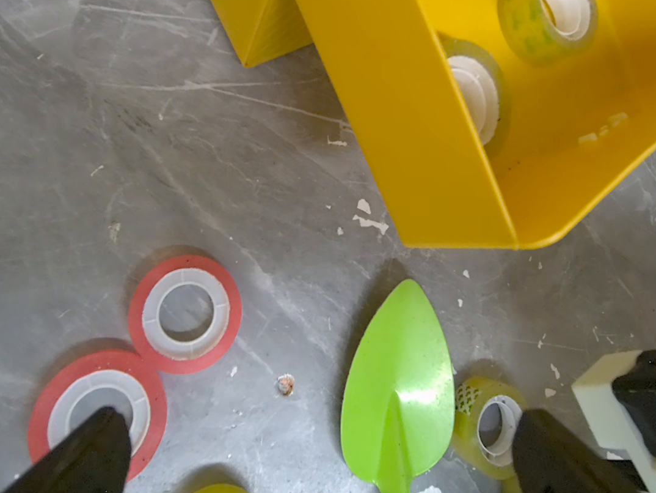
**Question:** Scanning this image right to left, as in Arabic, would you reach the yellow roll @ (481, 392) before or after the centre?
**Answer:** before

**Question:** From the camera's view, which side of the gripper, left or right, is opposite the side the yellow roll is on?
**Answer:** left

